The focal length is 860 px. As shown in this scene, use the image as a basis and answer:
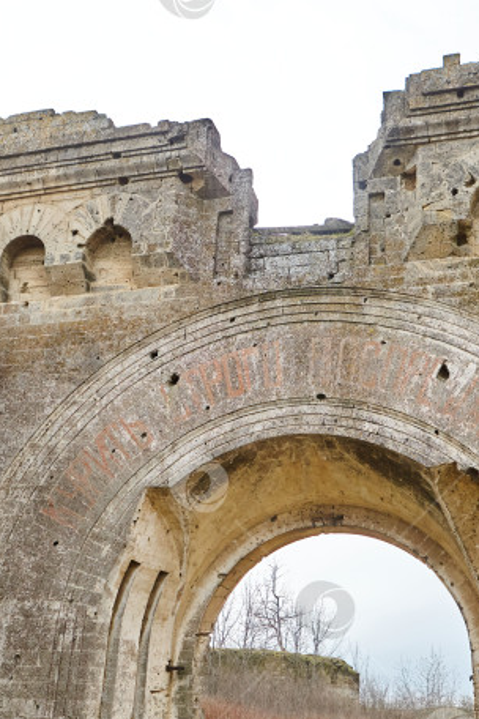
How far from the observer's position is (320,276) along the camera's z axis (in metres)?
7.86

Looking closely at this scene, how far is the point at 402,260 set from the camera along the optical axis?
768 centimetres

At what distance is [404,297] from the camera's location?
7.48 metres

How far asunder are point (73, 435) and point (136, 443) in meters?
0.61

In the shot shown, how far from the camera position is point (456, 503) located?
6934 millimetres

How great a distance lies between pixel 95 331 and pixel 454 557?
400 centimetres

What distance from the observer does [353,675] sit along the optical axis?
1897cm

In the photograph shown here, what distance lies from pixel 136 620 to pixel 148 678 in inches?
22.4

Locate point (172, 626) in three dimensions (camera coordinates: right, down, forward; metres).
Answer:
(-0.64, 2.54, 8.15)

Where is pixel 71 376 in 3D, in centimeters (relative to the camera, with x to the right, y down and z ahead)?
(-155, 16, 808)

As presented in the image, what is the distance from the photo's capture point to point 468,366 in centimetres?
700

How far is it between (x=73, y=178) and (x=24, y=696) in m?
4.97

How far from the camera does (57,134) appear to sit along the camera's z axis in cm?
929

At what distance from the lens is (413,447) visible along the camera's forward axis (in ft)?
22.6

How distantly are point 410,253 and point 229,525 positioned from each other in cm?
314

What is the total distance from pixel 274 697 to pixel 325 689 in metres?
1.74

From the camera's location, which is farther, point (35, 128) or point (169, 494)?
point (35, 128)

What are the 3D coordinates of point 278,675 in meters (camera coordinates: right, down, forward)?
(0.77, 6.31, 16.98)

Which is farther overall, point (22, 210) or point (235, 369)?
point (22, 210)

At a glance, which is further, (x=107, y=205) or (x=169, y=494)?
(x=107, y=205)

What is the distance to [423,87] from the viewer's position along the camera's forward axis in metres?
8.21
